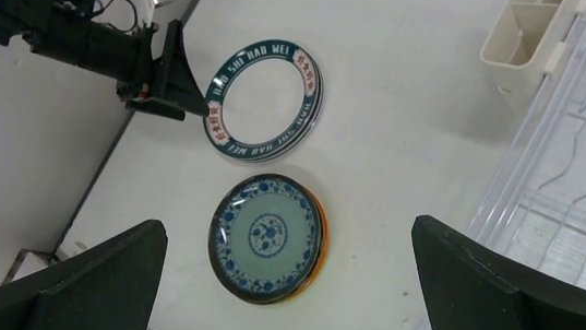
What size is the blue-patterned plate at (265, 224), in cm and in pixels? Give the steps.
Real span ≈ 14.9 cm
Edges: (264, 175), (264, 303)
Span in pixels = 303 - 175 = 128 px
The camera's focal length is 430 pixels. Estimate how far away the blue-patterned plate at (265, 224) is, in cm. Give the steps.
Distance from the camera = focal length × real span / span in pixels = 430 × 14.9 / 128 = 50.1 cm
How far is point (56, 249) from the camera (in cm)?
73.4
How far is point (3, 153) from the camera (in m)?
0.659
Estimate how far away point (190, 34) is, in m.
0.724
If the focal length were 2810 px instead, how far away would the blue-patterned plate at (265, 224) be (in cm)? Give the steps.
Distance from the camera = focal length × real span / span in pixels = 2810 × 14.9 / 128 = 327.1 cm
